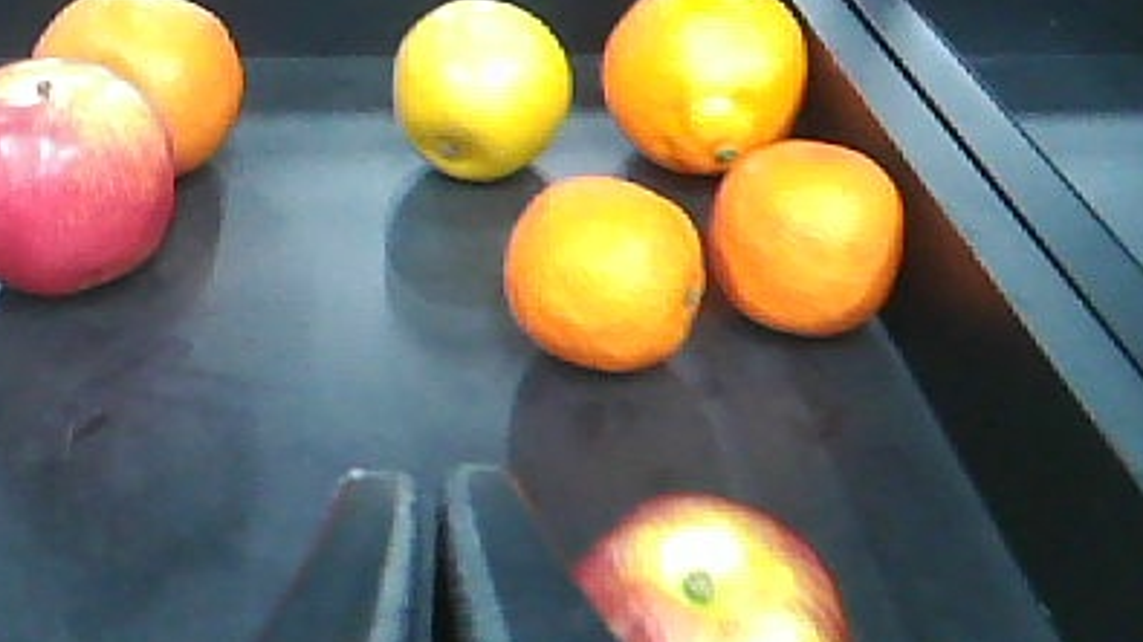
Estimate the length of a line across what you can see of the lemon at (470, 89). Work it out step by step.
Real size ~ 8.0 cm
Edges: (394, 89), (571, 89)
Size in pixels = 571 - 394 = 177 px
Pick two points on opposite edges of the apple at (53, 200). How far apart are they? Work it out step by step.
Real size ~ 9.2 cm
Edges: (53, 59), (53, 293)
Size in pixels = 293 - 59 = 234 px
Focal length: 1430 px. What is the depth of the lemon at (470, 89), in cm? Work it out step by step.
Depth = focal length * real size / size in pixels = 1430 * 8.0 / 177 = 64.6 cm
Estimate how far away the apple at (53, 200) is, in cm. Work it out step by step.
Depth = focal length * real size / size in pixels = 1430 * 9.2 / 234 = 56.2 cm
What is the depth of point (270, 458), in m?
0.502
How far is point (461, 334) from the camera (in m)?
0.562
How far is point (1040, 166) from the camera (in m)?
0.568
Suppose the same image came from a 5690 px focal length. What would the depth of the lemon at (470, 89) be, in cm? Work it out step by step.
Depth = focal length * real size / size in pixels = 5690 * 8.0 / 177 = 257.2 cm
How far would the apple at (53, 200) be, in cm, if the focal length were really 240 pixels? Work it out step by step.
Depth = focal length * real size / size in pixels = 240 * 9.2 / 234 = 9.4 cm
